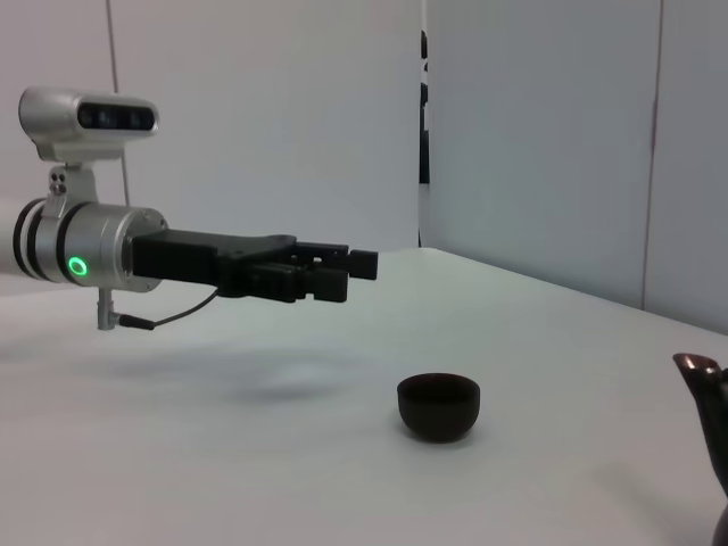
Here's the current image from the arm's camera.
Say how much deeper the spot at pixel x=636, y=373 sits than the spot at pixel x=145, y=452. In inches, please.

4.5 inches.

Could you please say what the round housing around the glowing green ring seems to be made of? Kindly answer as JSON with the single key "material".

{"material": "metal"}

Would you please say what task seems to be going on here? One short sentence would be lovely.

A robot arm seems to be getting ready to handle the items on the white table, possibly for a pouring task.

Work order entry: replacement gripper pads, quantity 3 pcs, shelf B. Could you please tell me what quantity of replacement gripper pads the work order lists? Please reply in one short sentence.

The work order lists 3 pcs of replacement gripper pads.

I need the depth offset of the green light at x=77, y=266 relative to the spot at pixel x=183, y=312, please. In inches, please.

-9.7 inches.

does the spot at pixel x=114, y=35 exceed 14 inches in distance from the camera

Yep.

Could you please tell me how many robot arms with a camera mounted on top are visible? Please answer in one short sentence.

There is one robot arm with a camera mounted on top.

